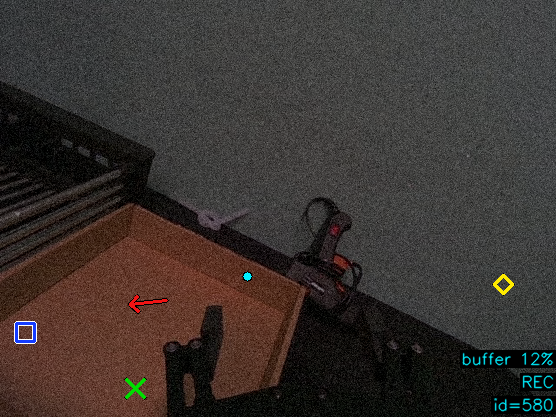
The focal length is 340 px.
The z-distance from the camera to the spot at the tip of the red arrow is 294 mm.
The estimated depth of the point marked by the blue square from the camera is 242 mm.
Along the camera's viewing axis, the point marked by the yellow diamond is 375 mm out.
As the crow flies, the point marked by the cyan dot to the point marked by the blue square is 184 mm.
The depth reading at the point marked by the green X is 235 mm.
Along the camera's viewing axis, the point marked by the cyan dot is 349 mm out.
